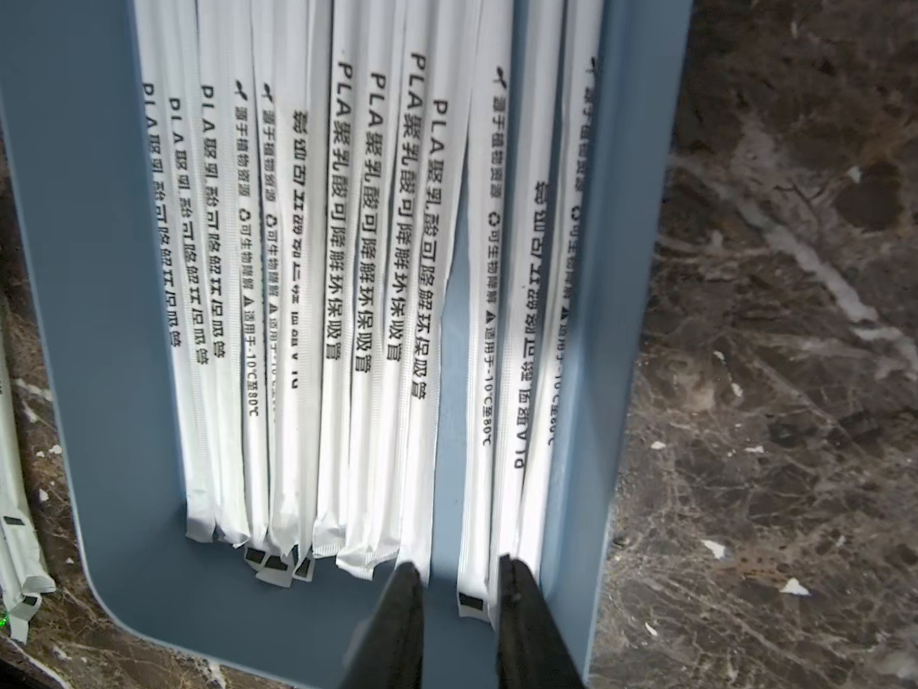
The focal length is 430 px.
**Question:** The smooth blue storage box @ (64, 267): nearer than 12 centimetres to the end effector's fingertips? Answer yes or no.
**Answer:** No.

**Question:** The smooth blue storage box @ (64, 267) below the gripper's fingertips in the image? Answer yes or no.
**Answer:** No.

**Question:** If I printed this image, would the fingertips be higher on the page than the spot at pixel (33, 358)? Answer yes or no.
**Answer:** No.

